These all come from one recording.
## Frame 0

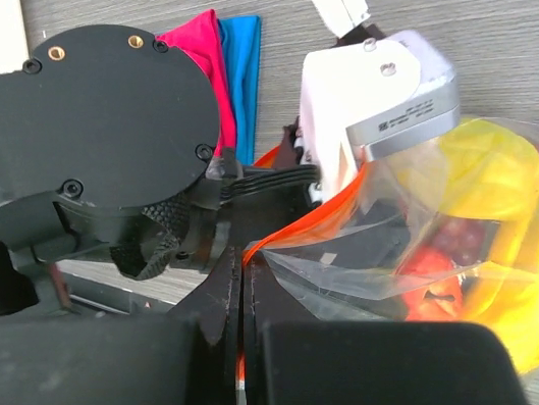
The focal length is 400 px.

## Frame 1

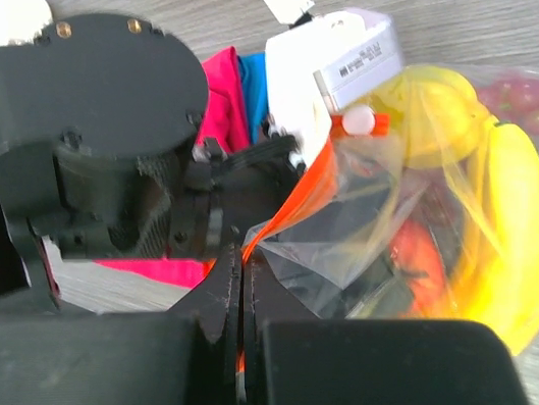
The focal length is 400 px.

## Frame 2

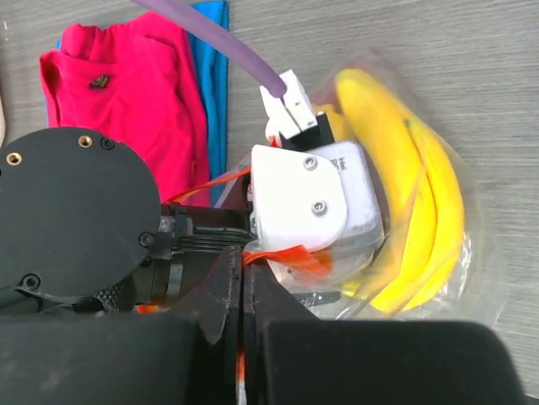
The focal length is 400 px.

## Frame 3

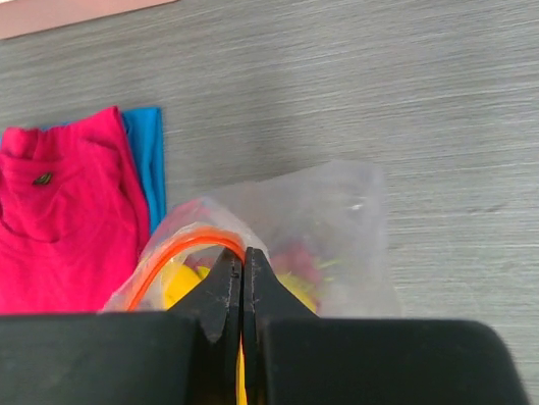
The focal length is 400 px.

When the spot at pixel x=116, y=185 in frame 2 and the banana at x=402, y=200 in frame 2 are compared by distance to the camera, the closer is the spot at pixel x=116, y=185 in frame 2.
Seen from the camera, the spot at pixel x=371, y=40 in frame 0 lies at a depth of 16.0 centimetres.
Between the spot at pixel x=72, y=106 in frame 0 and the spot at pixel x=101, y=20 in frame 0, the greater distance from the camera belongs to the spot at pixel x=101, y=20 in frame 0.
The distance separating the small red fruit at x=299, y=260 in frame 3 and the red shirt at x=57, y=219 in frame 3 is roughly 26.1 centimetres.
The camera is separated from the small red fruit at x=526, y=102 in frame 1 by 27.2 centimetres.
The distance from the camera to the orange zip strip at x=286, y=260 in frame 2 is 15.2 centimetres.
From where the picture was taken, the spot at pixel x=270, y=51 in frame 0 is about 38.5 centimetres away.
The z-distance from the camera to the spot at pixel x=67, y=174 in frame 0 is 10.6 centimetres.
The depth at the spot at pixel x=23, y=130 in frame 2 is 52.0 centimetres.
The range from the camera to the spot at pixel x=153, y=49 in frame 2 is 34.2 centimetres.
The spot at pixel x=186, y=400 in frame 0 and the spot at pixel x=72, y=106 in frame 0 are 9.7 centimetres apart.
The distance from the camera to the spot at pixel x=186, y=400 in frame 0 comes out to 3.8 centimetres.
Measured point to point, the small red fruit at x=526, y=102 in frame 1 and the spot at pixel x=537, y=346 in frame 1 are 16.1 centimetres apart.
